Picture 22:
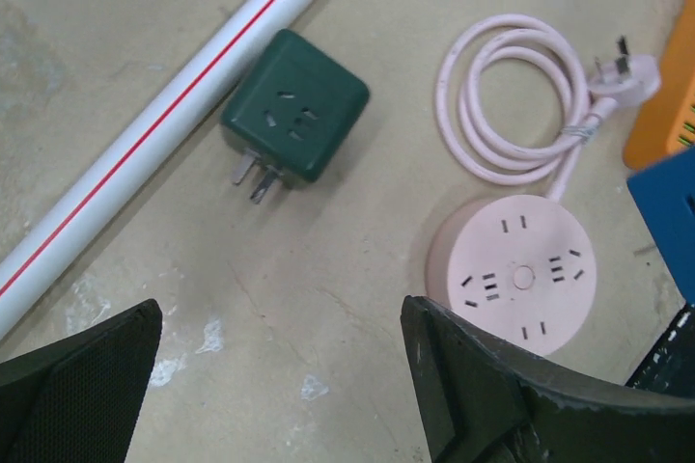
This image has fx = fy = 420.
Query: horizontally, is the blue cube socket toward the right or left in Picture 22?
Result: right
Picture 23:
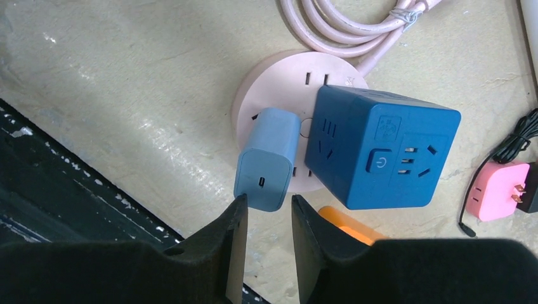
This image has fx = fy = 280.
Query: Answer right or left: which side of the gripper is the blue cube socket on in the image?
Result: right
